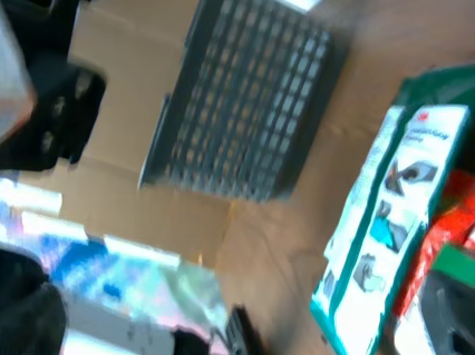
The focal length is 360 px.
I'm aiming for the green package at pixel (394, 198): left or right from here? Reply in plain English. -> Horizontally, the green package at pixel (394, 198) is offset from the gripper to the right.
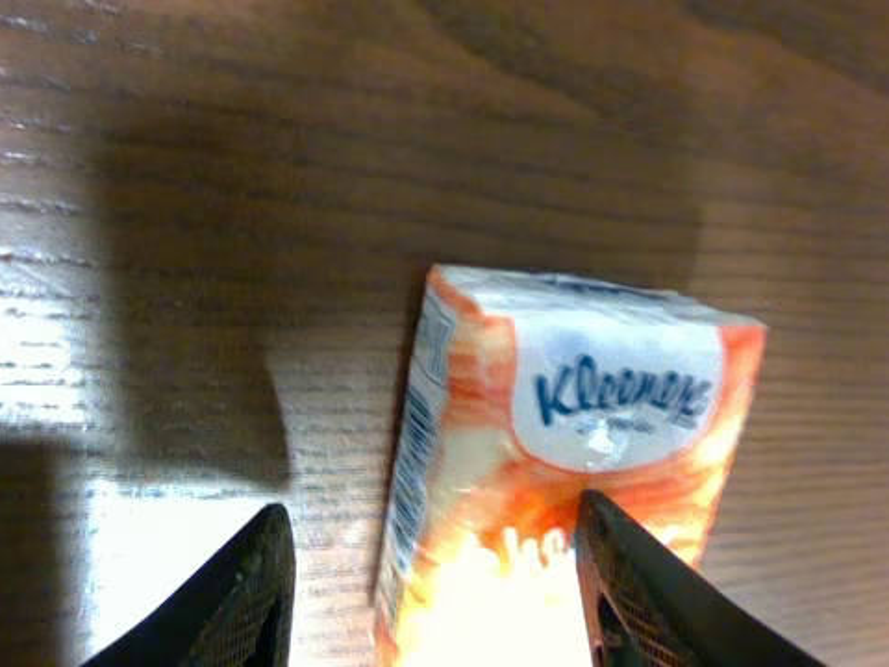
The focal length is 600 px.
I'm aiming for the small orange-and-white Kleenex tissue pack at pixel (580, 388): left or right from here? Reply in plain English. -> Horizontally, the small orange-and-white Kleenex tissue pack at pixel (580, 388) is offset from the gripper to the right.
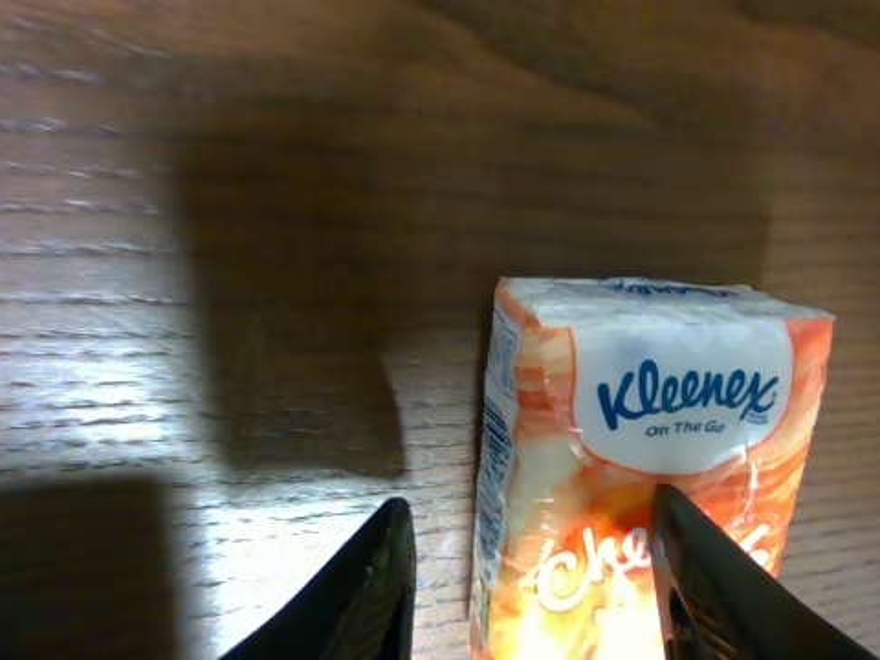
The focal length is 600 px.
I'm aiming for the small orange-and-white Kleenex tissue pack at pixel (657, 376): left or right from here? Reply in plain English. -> Horizontally, the small orange-and-white Kleenex tissue pack at pixel (657, 376) is offset from the gripper to the right.
